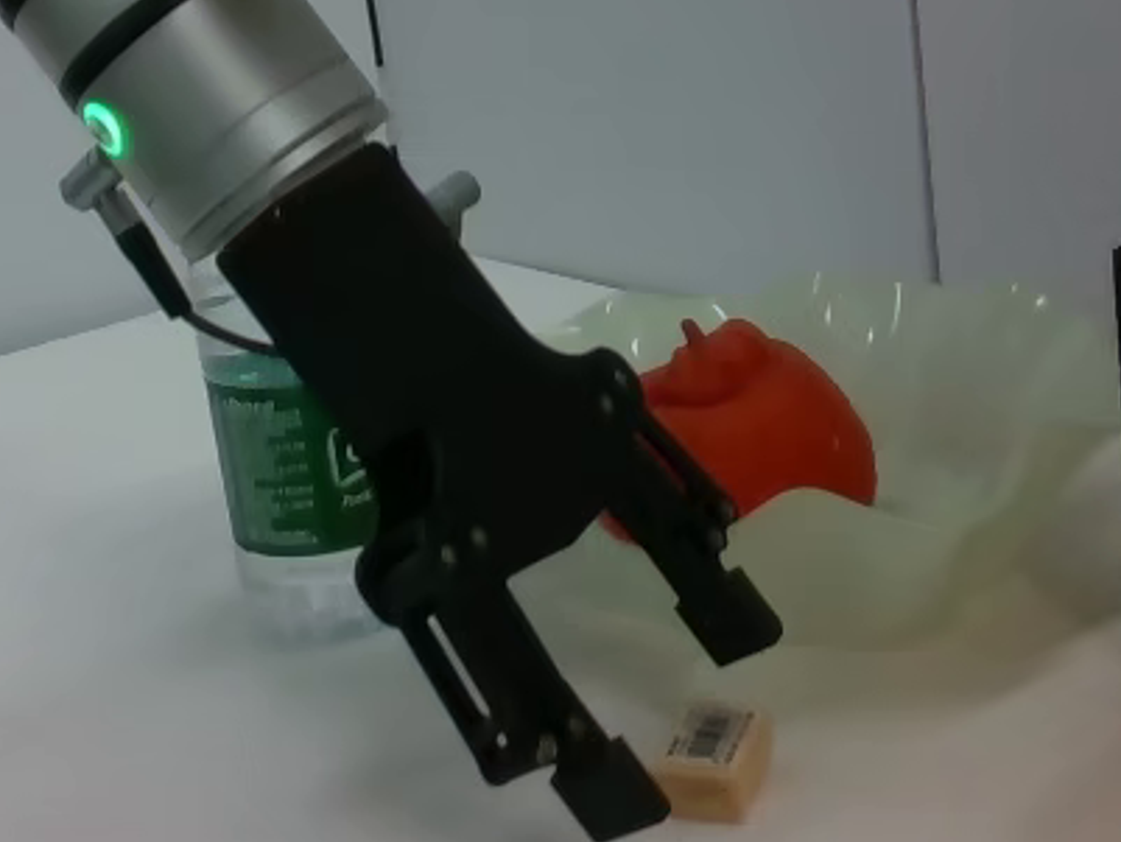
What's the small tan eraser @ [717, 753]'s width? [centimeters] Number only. 2.6
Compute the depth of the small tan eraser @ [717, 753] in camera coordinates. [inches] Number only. 15.6
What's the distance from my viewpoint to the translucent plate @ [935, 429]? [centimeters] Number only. 55.7
